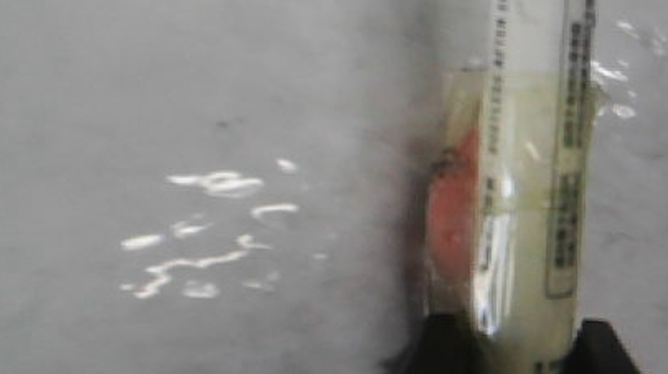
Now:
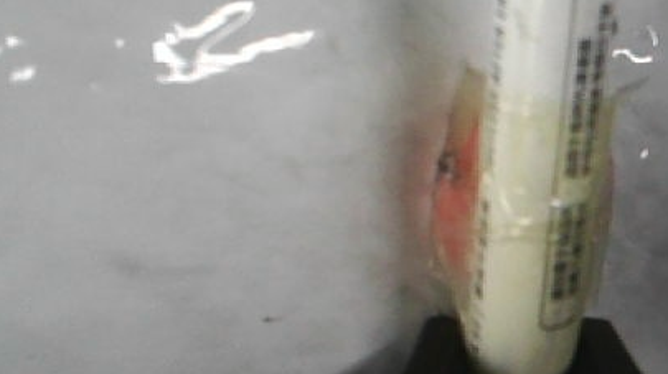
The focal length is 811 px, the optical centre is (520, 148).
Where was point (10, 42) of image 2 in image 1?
out of view
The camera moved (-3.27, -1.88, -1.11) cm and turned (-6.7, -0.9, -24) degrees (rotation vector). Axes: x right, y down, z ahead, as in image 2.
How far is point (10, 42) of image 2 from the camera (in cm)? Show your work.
Same point in image 1: out of view, so can't triangulate
Depth ≈ 8.7 cm
